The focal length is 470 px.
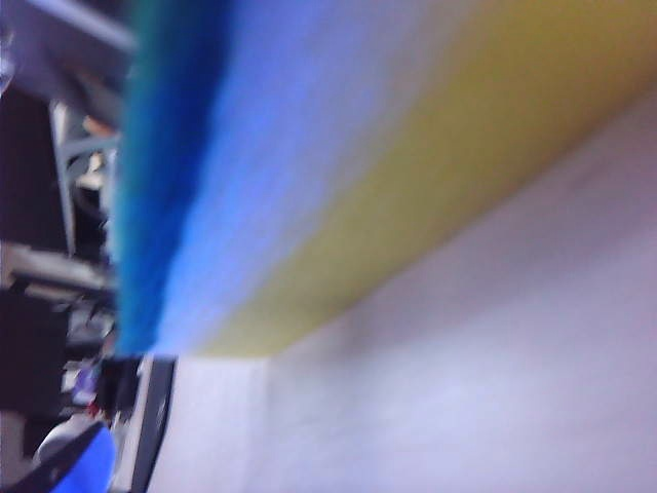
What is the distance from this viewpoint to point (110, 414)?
1745mm

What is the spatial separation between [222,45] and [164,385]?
0.35 m

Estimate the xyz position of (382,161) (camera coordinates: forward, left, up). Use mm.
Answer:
(36, -4, 6)

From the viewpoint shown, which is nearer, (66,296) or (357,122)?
(357,122)

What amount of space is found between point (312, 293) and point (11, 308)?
146.7 cm

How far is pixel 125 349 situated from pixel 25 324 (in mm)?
1506

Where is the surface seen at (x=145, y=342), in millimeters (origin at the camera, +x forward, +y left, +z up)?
(83, 34, -17)

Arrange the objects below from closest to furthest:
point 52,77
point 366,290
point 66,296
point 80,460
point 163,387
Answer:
point 366,290 < point 80,460 < point 52,77 < point 163,387 < point 66,296

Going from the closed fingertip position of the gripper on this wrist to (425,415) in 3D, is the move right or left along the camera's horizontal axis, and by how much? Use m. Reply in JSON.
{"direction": "right", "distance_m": 0.018}

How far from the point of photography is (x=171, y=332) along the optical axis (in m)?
0.08

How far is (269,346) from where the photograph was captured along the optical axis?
9.1cm

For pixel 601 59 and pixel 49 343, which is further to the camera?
pixel 49 343

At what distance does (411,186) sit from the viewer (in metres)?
0.04

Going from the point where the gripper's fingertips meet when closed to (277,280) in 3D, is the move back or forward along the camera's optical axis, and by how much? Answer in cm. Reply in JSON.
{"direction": "back", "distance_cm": 3.8}

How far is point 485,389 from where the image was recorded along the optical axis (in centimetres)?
4.1

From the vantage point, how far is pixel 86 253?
1237 millimetres

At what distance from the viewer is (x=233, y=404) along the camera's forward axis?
0.431 ft

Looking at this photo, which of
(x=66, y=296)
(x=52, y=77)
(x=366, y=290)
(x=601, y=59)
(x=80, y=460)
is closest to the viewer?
(x=601, y=59)

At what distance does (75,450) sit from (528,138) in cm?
9.1

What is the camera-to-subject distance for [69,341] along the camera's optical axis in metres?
1.62

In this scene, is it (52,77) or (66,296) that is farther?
(66,296)

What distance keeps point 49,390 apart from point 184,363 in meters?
1.66

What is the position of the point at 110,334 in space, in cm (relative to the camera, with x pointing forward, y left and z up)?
(154.0, 73.5, -29.3)

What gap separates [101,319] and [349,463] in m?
1.86

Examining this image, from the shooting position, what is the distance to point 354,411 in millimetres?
62

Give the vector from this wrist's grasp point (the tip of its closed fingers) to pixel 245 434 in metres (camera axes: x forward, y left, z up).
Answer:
(0.017, 0.012, -0.008)

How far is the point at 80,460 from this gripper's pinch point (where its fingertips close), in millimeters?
38
